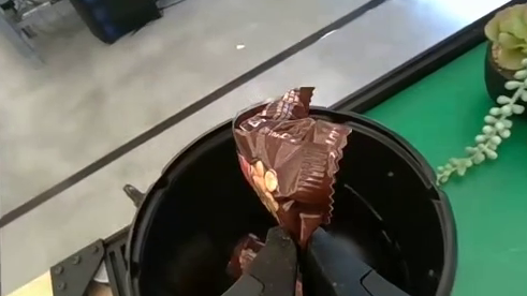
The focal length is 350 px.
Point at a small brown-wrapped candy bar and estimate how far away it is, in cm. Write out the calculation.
Position in the image: (290, 145)
Edges: (257, 193), (333, 124)
Size in pixels = sqrt((333 - 257)^2 + (193 - 124)^2) = 103 px
Actual size ≈ 3.1 cm
Distance from the camera = focal length * actual size / size in pixels = 350 * 3.1 / 103 = 10.5 cm
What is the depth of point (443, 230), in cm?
16.5
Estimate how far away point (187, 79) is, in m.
1.991
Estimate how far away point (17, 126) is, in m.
2.202
